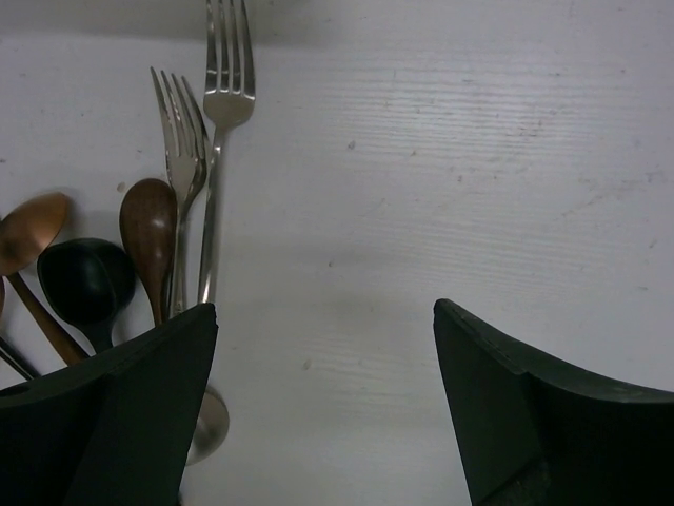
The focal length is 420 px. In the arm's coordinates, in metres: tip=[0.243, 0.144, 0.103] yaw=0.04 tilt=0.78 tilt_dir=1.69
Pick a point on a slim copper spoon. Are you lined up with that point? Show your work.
Slim copper spoon: at (28, 229)
Going straight down, the gripper lands at: (341, 278)
Error right in the image ≈ -0.163 m
Error up in the image ≈ 0.030 m
Image right, in the arm's axes = (cos(yaw), sin(yaw)) = (cos(0.04), sin(0.04)) = (0.999, 0.040)
Image up, in the arm's axes = (-sin(yaw), cos(yaw)) = (-0.040, 0.999)
Move = error right × image right + error up × image up = -0.163 × (0.999, 0.040) + 0.030 × (-0.040, 0.999) = (-0.164, 0.023) m
New position = tip + move = (0.243, 0.144) + (-0.164, 0.023) = (0.079, 0.167) m
Length of the move = √((-0.164)² + 0.023²) = 0.166 m
Lined up (within 0.02 m)? 0.166 ≥ 0.02, so no
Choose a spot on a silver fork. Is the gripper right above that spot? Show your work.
Silver fork: at (230, 74)
Going straight down, the gripper lands at: (341, 278)
Error right in the image ≈ -0.055 m
Error up in the image ≈ 0.107 m
Image right, in the arm's axes = (cos(yaw), sin(yaw)) = (cos(0.04), sin(0.04)) = (0.999, 0.040)
Image up, in the arm's axes = (-sin(yaw), cos(yaw)) = (-0.040, 0.999)
Move = error right × image right + error up × image up = -0.055 × (0.999, 0.040) + 0.107 × (-0.040, 0.999) = (-0.059, 0.105) m
New position = tip + move = (0.243, 0.144) + (-0.059, 0.105) = (0.184, 0.249) m
Length of the move = √((-0.059)² + 0.105²) = 0.120 m
Lined up (within 0.02 m)? 0.120 ≥ 0.02, so no
